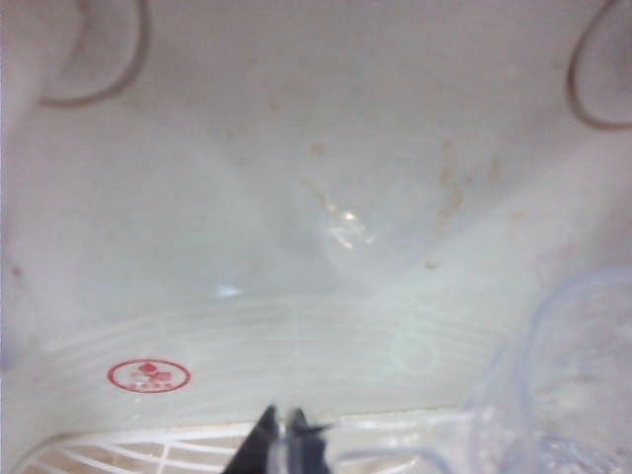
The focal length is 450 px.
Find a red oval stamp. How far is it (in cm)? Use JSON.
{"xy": [141, 375], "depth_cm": 15.3}
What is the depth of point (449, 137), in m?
0.088
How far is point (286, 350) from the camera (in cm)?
14.7
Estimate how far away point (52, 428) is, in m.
0.180
